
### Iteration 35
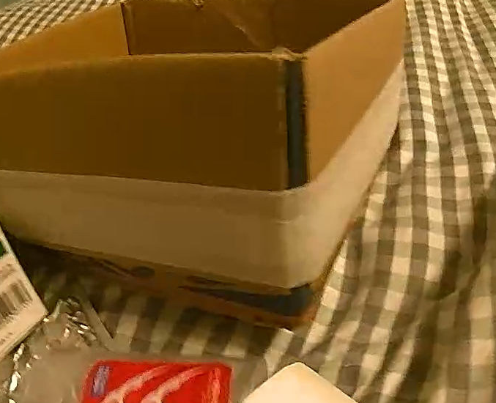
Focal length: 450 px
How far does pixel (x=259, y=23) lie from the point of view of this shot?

0.278 meters

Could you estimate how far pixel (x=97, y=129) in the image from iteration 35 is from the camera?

0.140 meters

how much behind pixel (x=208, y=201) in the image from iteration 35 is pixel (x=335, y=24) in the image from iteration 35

0.112 meters


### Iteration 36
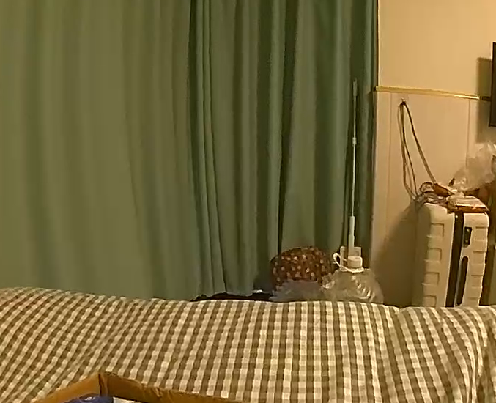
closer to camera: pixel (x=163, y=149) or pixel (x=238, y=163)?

pixel (x=163, y=149)

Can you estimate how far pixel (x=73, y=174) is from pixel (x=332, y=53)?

1.407 meters

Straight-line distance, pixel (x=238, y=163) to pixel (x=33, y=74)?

1.327 meters

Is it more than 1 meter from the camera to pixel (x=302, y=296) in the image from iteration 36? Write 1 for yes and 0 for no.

1

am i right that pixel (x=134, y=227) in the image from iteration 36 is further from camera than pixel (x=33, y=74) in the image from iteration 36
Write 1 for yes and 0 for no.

1

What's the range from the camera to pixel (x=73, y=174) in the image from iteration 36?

1.295 meters

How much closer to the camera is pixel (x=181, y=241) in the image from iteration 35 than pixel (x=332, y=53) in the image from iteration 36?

1.988 meters

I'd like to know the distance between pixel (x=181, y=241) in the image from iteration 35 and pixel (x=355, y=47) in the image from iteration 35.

0.089 meters

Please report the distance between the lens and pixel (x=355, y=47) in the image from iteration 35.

0.145 meters

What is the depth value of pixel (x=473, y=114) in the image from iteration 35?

0.271 meters

